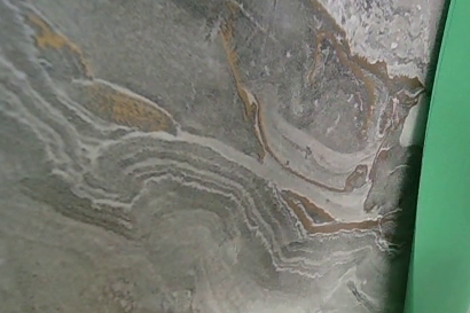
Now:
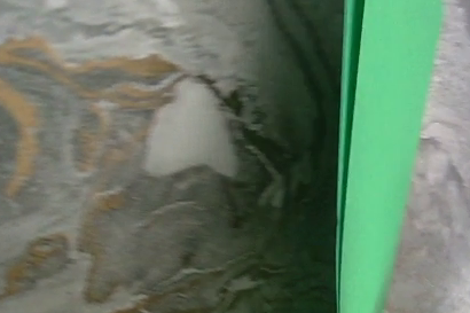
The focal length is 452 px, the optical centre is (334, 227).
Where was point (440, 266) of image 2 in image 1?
out of view
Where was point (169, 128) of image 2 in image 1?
[412, 119]
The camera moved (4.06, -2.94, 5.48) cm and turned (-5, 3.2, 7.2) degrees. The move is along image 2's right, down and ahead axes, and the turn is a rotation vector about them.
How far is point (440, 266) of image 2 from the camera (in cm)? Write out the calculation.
Same point in image 1: out of view, so can't triangulate
Estimated depth ≈ 22.9 cm
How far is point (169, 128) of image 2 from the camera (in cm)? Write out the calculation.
Same point in image 1: (412, 119)
Lens distortion: small
Without the rotation = (412, 119) rotated by (5, -3.2, -7.2) degrees = (371, 70)
Parallax in x = 371 - 169 = 202 px
Pixels from centre = 371 - 334 = 37 px
Depth = (focal length * move right - pixels from centre * move ahead) / parallax = (452 * 4.06 - 37 * 5.48) / 202 = (1835.12 - 202.76) / 202 = 1632.36 / 202 = 8.1 cm
